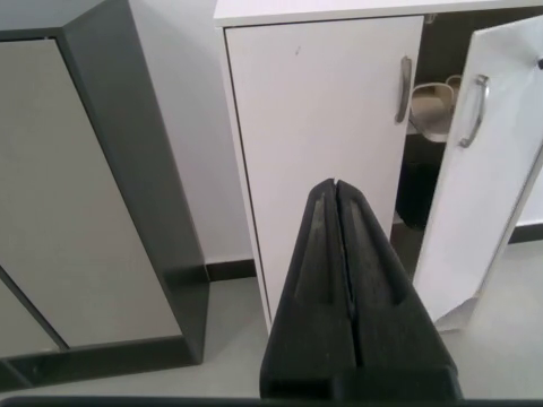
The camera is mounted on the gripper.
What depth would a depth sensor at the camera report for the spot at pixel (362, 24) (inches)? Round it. 16 inches
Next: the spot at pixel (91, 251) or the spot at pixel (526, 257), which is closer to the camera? the spot at pixel (91, 251)
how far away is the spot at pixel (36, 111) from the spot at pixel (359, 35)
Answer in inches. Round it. 15 inches
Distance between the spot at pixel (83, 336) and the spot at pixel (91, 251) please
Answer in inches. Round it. 9 inches
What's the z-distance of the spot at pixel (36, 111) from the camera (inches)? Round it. 18 inches
